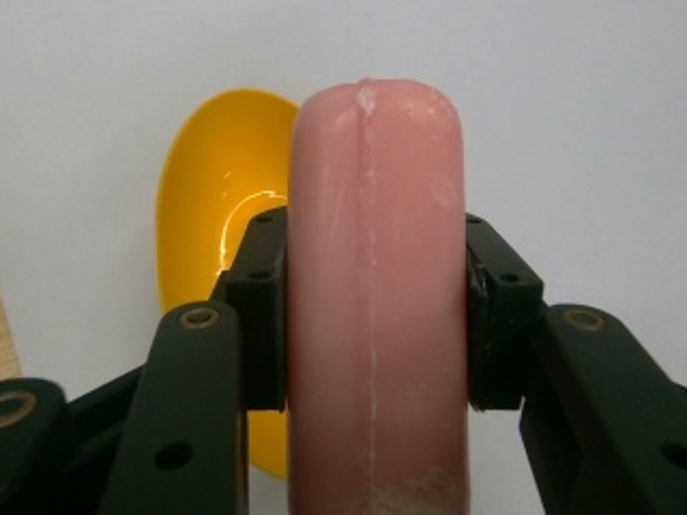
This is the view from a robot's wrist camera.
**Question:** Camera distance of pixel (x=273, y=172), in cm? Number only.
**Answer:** 18

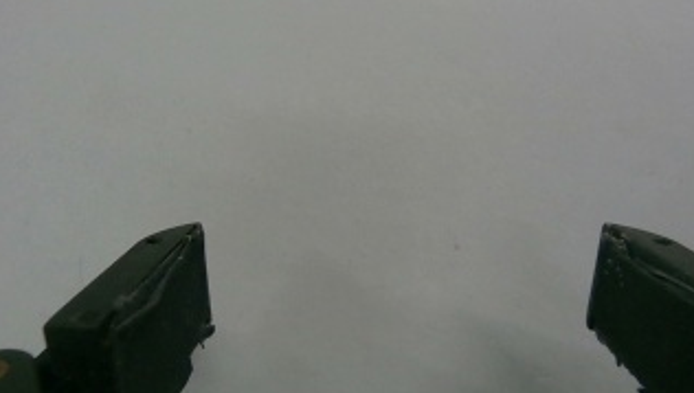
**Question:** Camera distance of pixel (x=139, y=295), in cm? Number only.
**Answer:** 7

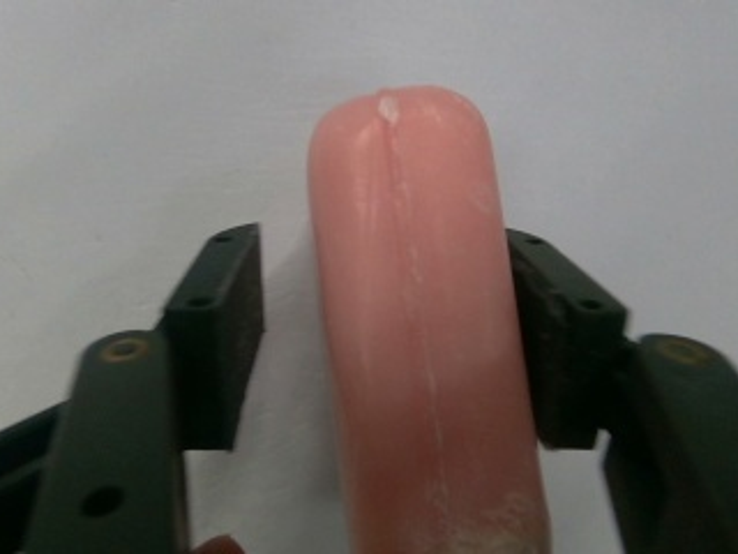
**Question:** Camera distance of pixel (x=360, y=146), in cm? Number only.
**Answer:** 7

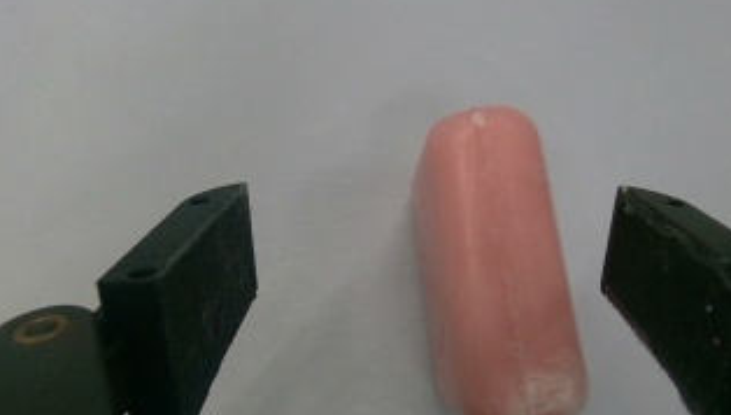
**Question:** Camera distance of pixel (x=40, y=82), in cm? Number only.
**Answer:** 19

